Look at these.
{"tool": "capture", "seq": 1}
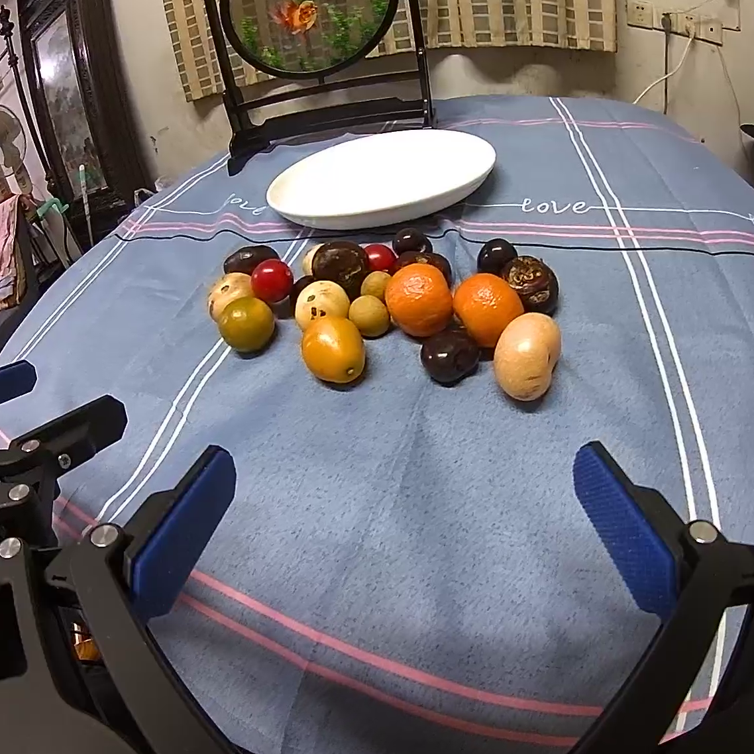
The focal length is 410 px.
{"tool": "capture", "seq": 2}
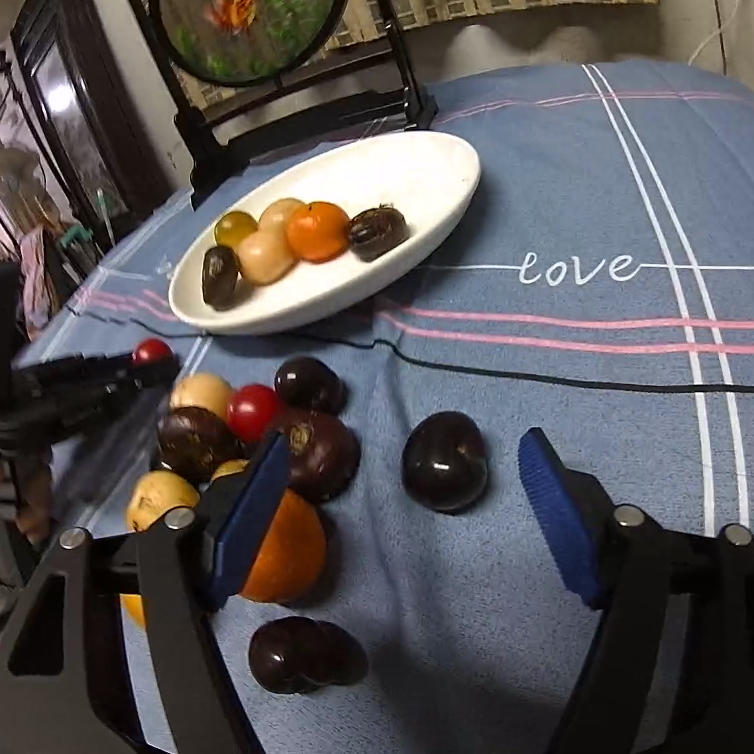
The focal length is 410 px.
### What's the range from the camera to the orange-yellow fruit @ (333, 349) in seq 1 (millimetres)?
226mm

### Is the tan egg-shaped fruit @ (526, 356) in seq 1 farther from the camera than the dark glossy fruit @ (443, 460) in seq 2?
yes

